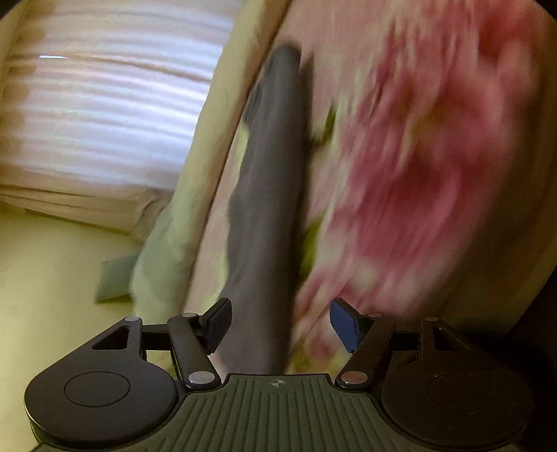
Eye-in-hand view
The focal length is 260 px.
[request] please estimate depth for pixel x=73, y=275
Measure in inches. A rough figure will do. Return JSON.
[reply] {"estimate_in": 57}
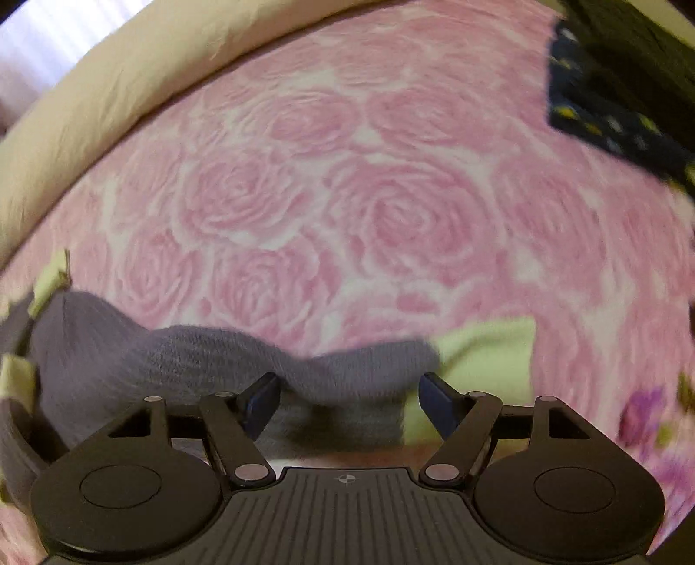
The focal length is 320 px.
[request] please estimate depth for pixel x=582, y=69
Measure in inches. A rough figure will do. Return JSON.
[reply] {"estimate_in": 7}
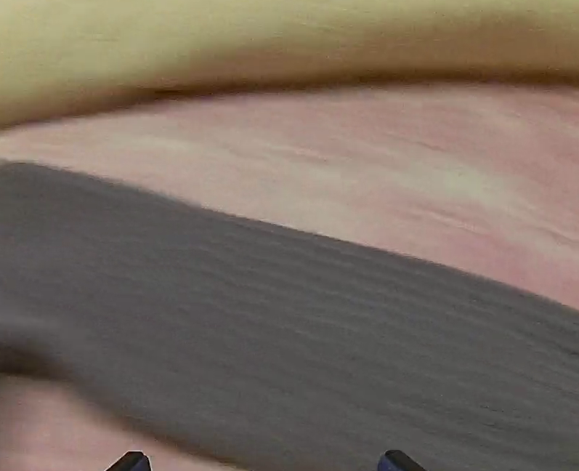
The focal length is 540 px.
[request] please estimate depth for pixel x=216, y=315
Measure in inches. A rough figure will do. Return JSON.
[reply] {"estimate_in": 10}
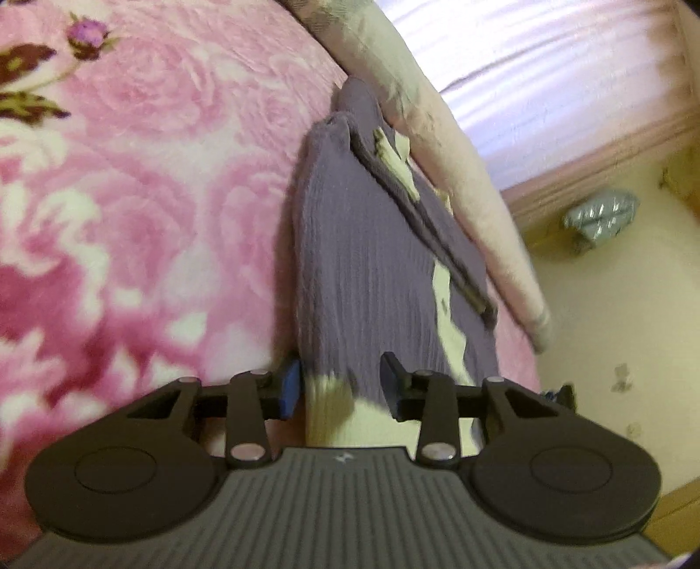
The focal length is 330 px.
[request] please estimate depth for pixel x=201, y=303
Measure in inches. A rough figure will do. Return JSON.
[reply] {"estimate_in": 5}
